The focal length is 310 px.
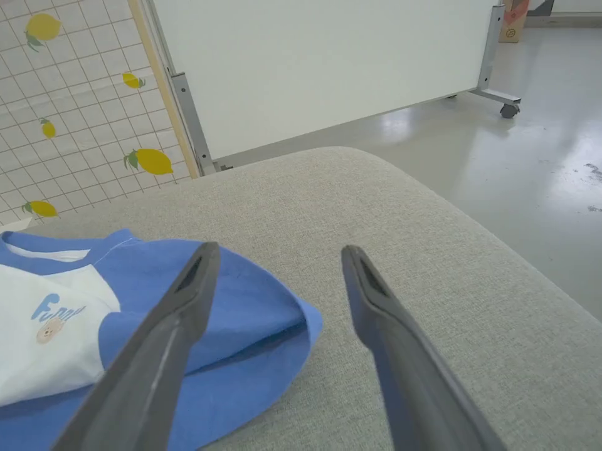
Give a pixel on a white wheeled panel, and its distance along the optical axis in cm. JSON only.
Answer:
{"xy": [307, 56], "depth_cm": 100.2}

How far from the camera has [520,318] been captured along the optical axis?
227 mm

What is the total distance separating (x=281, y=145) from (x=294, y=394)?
1.096 meters

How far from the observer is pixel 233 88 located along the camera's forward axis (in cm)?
97.3

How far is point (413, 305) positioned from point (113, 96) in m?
0.813

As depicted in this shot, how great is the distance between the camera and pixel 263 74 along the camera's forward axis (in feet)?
3.220

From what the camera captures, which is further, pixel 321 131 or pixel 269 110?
pixel 321 131

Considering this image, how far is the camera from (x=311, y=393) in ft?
0.581

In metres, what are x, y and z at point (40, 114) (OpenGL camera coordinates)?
(-0.626, 0.270, -0.669)

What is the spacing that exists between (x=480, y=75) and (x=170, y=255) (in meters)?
1.468

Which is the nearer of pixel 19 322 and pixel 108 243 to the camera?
pixel 19 322

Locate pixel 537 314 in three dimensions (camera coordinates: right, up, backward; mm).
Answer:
(166, -63, -231)

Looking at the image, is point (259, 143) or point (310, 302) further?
point (259, 143)

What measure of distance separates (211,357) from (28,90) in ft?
2.711

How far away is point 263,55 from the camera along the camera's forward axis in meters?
0.949

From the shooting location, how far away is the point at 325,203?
1.084ft

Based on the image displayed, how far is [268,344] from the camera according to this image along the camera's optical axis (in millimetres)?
198

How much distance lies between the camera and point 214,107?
985mm
